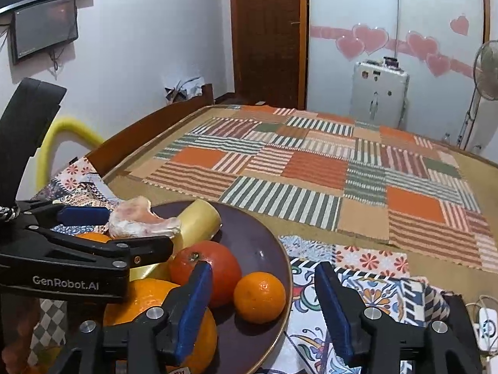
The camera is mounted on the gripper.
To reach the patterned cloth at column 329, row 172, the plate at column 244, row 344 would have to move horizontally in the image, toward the right.
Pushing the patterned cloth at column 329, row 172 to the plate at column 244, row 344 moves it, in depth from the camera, closer
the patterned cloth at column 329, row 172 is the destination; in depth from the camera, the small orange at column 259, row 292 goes farther
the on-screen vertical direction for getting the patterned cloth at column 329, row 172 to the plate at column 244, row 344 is down
